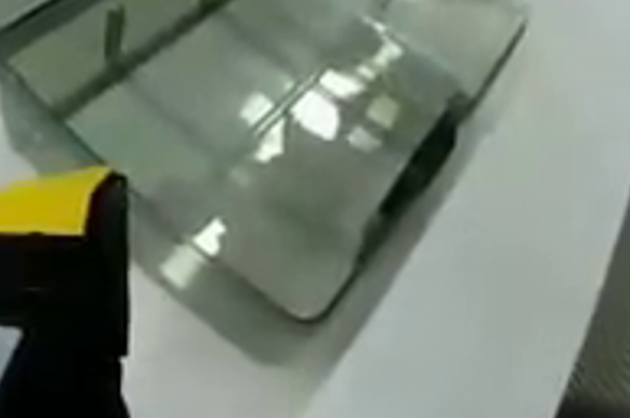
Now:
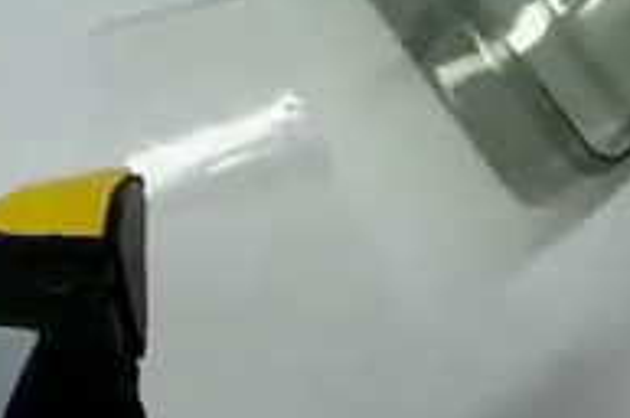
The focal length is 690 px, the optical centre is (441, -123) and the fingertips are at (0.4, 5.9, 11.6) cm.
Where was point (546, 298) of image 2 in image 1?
out of view
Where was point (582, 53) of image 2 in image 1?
[289, 210]
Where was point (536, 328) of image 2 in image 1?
out of view
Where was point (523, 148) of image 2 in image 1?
[251, 320]
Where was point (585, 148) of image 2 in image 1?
[290, 315]
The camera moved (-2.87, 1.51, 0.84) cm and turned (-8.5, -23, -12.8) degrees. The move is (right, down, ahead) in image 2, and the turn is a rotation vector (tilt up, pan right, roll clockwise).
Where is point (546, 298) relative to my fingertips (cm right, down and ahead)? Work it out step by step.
In image 1: out of view, so can't triangulate
Depth ≈ 15.8 cm
Right of the camera ≈ 2.8 cm
Down from the camera ≈ 11.3 cm
From the fingertips = (right, down, depth) - fingertips = (2.8, 11.3, 15.8) - (0.4, 5.9, 11.6) = (2.4, 5.4, 4.2) cm
Between the fingers? no
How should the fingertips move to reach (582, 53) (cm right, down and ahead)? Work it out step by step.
In image 1: (289, 210)
Lens distortion: too large to triangulate
Depth ≈ 21.2 cm
Right of the camera ≈ 4.5 cm
Down from the camera ≈ 5.6 cm
From the fingertips = (right, down, depth) - fingertips = (4.5, 5.6, 21.2) - (0.4, 5.9, 11.6) = (4.1, -0.3, 9.6) cm
Between the fingers? no
